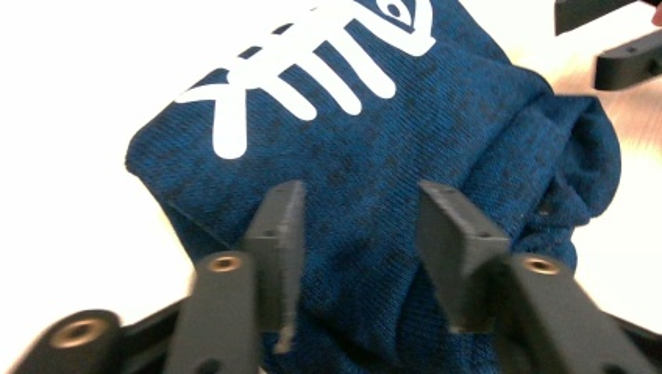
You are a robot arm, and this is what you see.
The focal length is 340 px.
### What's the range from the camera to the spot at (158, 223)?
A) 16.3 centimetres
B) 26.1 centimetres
A) 16.3 centimetres

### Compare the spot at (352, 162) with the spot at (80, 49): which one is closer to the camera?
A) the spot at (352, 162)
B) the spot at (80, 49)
A) the spot at (352, 162)

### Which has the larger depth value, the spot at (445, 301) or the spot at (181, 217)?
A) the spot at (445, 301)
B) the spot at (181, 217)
B) the spot at (181, 217)

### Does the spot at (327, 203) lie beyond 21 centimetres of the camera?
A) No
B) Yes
A) No

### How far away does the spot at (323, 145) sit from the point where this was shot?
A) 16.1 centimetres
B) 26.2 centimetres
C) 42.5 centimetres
A) 16.1 centimetres

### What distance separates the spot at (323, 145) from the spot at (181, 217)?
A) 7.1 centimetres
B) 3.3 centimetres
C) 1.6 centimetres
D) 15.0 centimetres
A) 7.1 centimetres

